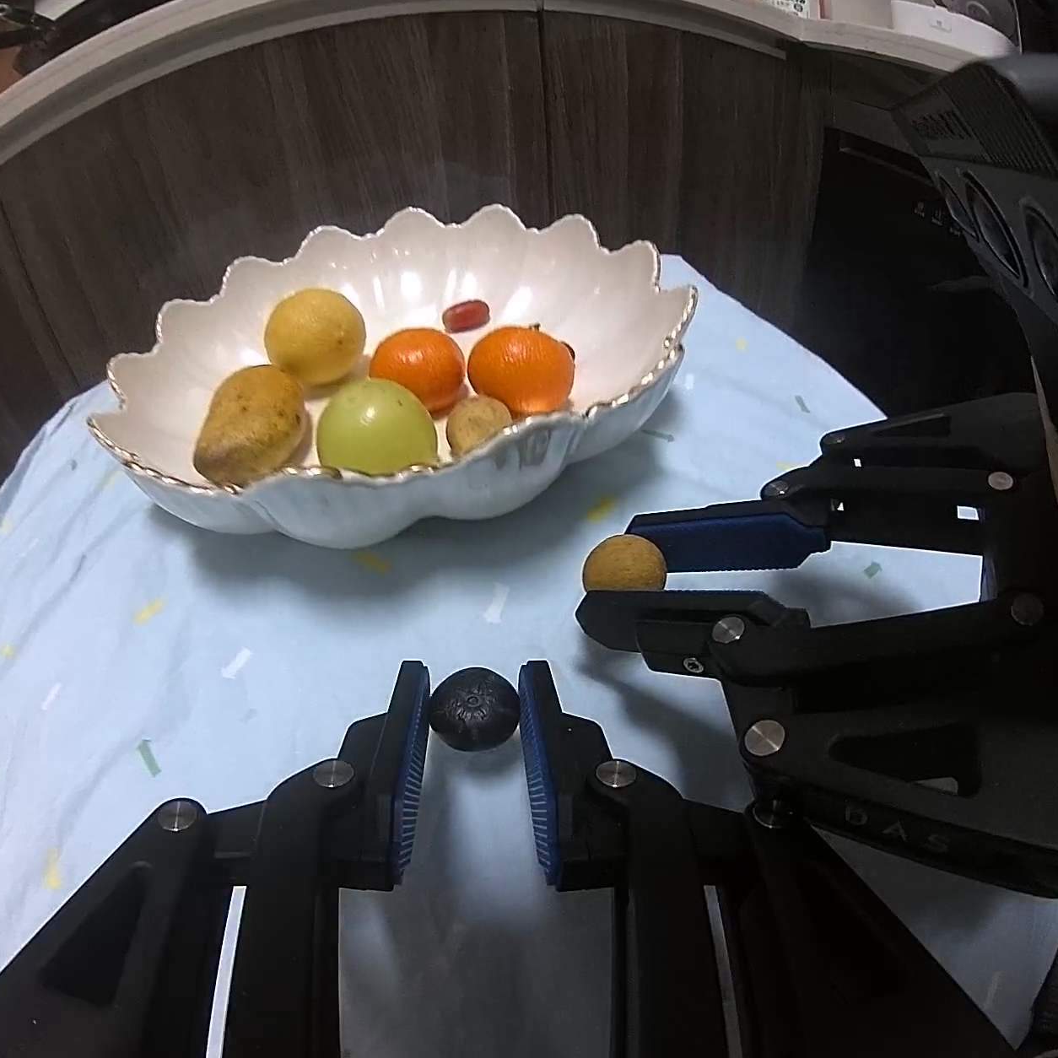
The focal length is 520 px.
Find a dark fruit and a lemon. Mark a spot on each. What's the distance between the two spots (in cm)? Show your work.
Dark fruit: pixel (472, 708), depth ≈ 11.2 cm
Lemon: pixel (317, 331), depth ≈ 23.4 cm
Gap across the image ≈ 16.2 cm
Depth gap = 23.4 − 11.2 = 12.2 cm
Distance = √(gap across the image² + depth gap²) = √(16.2² + 12.2²) = 20.3 cm
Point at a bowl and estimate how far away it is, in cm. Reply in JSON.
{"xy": [603, 300], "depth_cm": 25.1}
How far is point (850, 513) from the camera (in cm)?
10.4
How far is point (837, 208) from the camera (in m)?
0.445
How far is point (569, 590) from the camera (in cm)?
17.7
